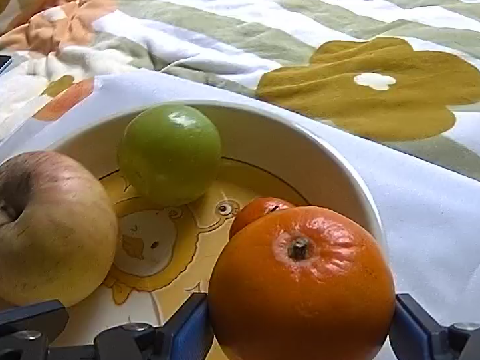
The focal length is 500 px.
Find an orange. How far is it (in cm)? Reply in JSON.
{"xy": [303, 285], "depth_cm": 11.7}
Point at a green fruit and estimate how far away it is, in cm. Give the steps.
Position in the image: (170, 147)
Edge pixels: (128, 125), (212, 181)
Apparent size = sqrt((212 - 128)**2 + (181 - 125)**2) = 101 px
Physical size ~ 5.1 cm
Depth = focal length * physical size / apparent size = 500 * 5.1 / 101 = 25.2 cm
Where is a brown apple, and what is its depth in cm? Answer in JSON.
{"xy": [44, 219], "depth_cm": 17.8}
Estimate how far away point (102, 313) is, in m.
0.215
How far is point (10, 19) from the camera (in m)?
0.751
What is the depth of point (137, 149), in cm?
23.1
